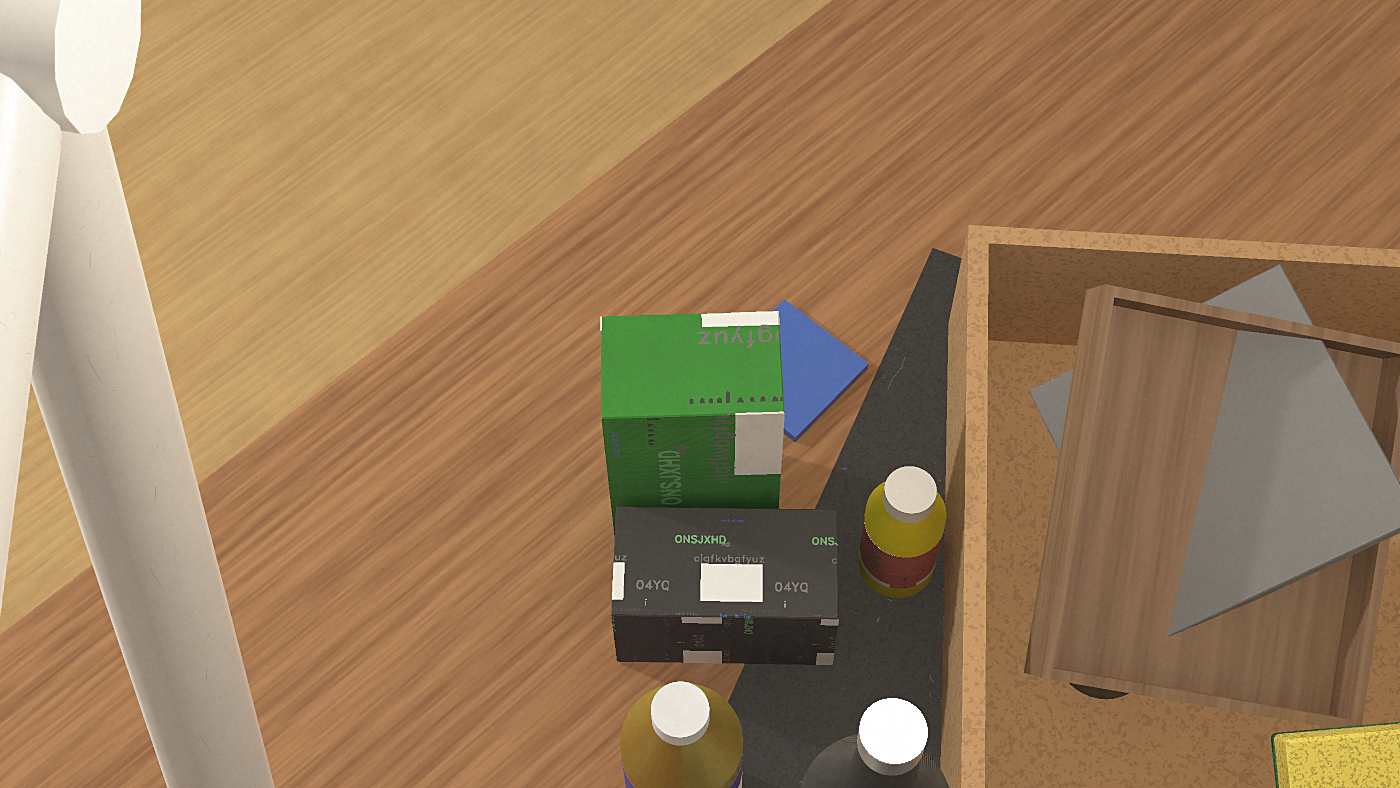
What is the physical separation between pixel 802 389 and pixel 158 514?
1.918 feet

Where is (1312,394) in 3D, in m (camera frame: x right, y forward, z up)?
(0.340, 1.118, 0.000)

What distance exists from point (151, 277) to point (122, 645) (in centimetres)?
150.0

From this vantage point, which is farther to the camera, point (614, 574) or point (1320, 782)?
point (614, 574)

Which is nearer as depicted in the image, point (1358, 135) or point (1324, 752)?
point (1324, 752)

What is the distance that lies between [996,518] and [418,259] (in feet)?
3.893

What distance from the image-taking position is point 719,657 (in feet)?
3.966

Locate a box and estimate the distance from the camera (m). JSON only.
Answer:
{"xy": [692, 409], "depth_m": 1.101}

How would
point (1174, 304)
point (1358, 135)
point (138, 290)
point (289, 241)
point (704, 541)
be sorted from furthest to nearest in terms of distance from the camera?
point (289, 241)
point (1358, 135)
point (704, 541)
point (1174, 304)
point (138, 290)

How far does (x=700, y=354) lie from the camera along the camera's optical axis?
1118 mm

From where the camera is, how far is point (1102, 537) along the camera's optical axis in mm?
1120

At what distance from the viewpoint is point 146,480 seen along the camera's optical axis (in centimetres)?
77.0

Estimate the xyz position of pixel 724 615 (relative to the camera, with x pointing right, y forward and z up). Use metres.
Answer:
(0.014, 1.152, -0.127)

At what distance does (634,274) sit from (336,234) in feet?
3.438

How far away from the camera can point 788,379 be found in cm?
130.3

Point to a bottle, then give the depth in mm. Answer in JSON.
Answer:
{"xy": [682, 740], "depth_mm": 1028}

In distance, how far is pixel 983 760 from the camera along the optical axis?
1065 millimetres

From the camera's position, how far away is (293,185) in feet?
7.728

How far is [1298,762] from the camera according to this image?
1.073 metres
